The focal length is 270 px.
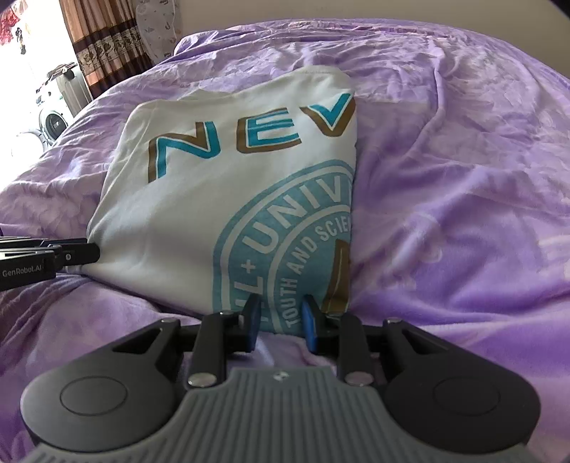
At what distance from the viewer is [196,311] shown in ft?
0.441

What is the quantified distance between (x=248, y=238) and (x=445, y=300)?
4.36 inches

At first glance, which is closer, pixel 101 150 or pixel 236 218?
pixel 236 218

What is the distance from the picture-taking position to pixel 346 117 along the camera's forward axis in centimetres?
21.8

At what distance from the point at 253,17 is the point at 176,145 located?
1.851 m

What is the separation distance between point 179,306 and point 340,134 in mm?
171

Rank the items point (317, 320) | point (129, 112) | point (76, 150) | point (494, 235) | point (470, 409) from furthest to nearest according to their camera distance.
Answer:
1. point (129, 112)
2. point (76, 150)
3. point (494, 235)
4. point (317, 320)
5. point (470, 409)

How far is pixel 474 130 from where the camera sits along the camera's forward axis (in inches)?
9.61

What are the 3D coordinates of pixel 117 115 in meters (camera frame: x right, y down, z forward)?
(-0.313, -0.239, 0.395)

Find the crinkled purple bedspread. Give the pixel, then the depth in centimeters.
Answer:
(463, 178), 16.8 centimeters

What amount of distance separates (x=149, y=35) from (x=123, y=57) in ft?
0.959

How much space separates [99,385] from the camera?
0.046m

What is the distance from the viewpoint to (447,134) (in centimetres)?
22.8

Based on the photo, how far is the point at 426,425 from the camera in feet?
0.126

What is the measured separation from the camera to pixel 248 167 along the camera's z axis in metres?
0.181

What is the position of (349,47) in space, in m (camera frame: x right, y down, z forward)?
(0.143, -0.412, 0.447)

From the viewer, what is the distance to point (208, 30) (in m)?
1.442

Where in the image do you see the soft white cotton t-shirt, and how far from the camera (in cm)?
[228, 199], 16.2 cm
